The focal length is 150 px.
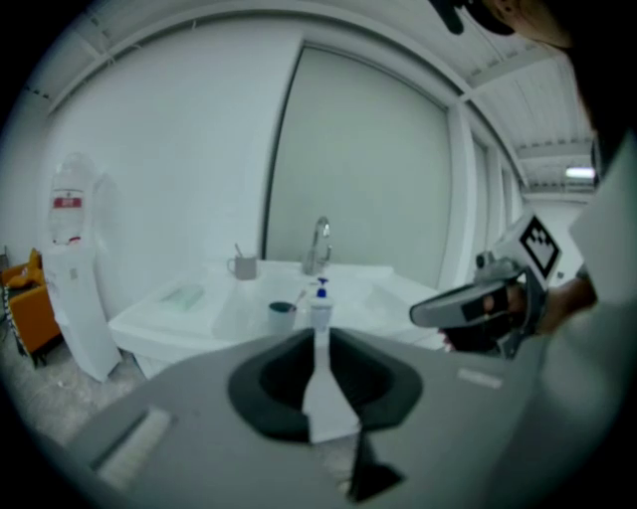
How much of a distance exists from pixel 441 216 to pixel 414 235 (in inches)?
15.32

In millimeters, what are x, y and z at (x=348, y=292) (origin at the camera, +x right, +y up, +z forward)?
(136, -177, 673)

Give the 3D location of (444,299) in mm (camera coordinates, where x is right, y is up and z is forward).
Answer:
(125, -45, 121)

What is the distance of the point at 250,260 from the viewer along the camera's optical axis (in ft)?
1.785

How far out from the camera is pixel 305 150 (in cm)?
73.7

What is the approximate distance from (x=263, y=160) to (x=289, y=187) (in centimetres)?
20.4

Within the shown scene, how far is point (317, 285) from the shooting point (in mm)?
621

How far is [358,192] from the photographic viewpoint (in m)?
0.850

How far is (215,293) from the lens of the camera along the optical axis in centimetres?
39.2

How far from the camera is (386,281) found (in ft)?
2.307

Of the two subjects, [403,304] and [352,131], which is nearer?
[403,304]

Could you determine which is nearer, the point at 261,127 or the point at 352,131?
the point at 261,127

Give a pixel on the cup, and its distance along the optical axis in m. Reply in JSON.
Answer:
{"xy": [282, 317], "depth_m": 0.353}

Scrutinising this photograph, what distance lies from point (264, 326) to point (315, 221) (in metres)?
0.586

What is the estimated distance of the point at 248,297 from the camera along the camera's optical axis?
50.0cm

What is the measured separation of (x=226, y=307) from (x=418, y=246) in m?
1.235

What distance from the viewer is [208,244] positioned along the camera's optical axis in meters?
0.585

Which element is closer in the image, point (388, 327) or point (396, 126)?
point (388, 327)
